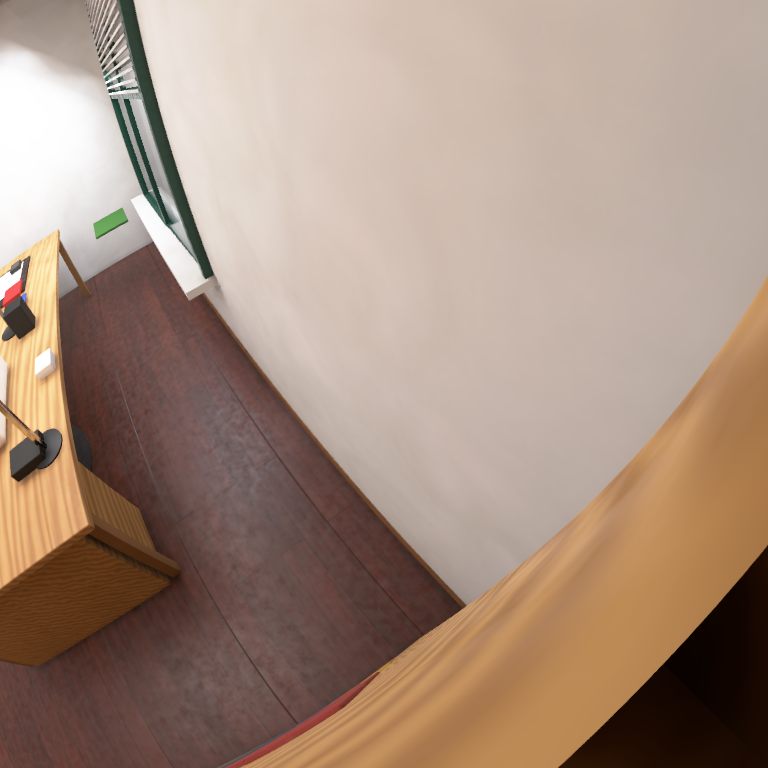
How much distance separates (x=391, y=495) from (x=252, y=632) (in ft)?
2.927

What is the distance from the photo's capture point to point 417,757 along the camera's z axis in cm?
2.3

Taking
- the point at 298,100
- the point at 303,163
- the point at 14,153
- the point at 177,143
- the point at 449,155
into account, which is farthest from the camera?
the point at 14,153

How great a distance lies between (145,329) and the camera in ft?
8.574

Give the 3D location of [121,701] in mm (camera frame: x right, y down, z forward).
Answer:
(-1199, 1450, 1118)

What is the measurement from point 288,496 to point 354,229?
149.1 cm

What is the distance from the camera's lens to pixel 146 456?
1944 mm

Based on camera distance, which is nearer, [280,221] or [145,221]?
[280,221]

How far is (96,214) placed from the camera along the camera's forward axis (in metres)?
2.883

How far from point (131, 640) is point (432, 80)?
2.176 m

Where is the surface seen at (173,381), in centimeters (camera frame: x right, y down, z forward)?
(-133.0, -1.6, 227.7)

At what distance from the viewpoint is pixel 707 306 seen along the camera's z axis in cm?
22.8

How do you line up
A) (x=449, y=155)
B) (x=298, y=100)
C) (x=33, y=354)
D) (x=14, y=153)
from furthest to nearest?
(x=14, y=153) → (x=33, y=354) → (x=298, y=100) → (x=449, y=155)

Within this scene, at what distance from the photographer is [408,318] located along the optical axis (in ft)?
1.998

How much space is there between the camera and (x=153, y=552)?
4.544 feet

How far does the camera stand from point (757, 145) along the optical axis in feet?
0.442

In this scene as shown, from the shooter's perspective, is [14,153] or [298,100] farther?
[14,153]

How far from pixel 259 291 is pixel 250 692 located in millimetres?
1586

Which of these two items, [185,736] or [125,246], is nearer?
[185,736]

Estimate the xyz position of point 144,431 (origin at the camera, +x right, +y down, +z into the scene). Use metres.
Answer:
(-1.414, 0.280, 2.049)

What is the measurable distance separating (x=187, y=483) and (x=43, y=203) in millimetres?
3063

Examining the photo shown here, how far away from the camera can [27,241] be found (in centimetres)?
249.6

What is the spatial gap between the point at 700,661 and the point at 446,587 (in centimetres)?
163.1
